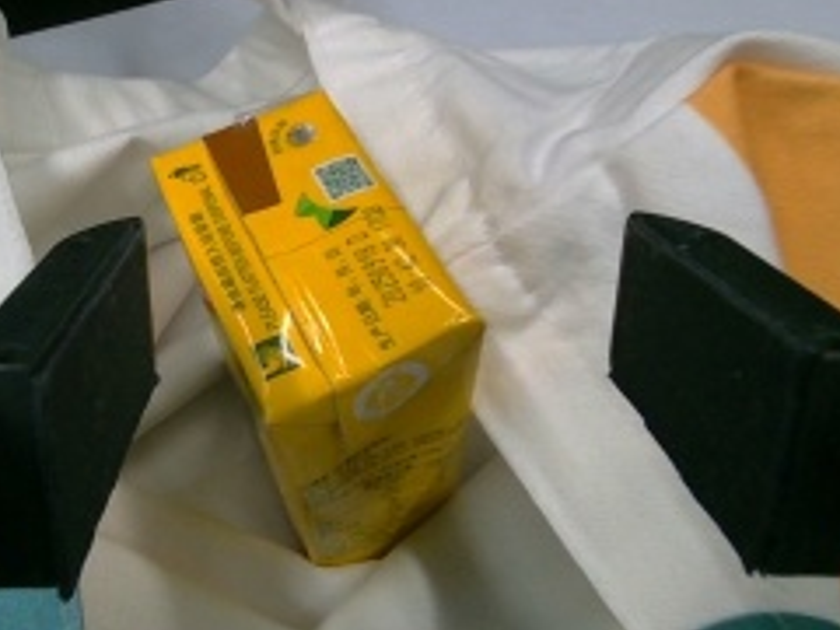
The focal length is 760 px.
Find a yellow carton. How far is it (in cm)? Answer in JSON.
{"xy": [323, 320], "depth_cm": 12.6}
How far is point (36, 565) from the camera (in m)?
0.07
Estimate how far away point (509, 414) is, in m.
0.15
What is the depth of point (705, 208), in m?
0.15
